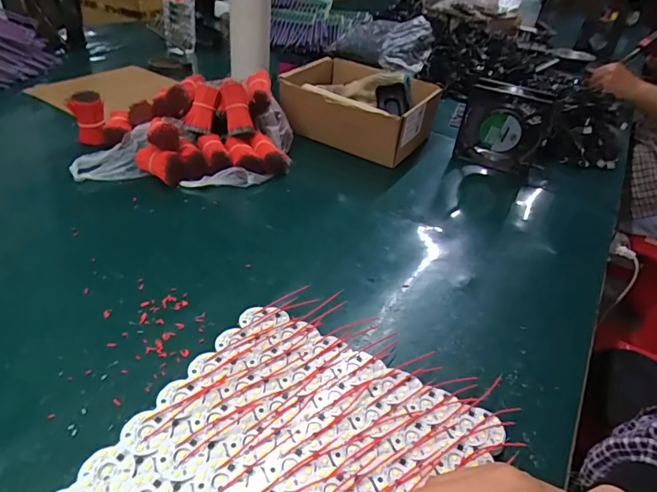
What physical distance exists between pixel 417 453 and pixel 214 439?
0.137 m

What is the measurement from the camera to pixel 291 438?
301 mm

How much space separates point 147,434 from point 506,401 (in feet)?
0.889

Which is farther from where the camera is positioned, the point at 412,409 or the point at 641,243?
the point at 641,243

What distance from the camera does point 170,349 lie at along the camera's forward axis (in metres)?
0.369

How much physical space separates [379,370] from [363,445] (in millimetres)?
66

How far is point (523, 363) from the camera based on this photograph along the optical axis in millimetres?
395

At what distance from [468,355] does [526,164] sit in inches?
15.67

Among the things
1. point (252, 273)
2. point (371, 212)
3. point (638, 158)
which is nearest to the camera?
point (252, 273)

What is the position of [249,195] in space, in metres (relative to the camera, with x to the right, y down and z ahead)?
(-0.102, -0.065, 0.575)

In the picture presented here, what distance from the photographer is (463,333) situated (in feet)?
1.368

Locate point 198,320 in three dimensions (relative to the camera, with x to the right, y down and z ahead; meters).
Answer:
(-0.116, 0.067, 0.398)

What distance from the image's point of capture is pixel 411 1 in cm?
126.8

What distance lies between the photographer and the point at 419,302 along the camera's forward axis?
0.444 metres

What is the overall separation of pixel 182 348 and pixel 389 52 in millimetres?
856

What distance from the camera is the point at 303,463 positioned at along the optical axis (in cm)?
28.9

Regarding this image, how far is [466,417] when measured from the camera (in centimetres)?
32.8

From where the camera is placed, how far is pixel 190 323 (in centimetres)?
39.4

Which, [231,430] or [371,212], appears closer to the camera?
[231,430]

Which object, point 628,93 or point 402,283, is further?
point 628,93

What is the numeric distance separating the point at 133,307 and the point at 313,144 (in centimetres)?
41.6

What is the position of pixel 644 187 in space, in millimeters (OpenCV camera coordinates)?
(728, -135, 1031)

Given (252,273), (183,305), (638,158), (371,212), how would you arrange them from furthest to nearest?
(638,158) → (371,212) → (252,273) → (183,305)
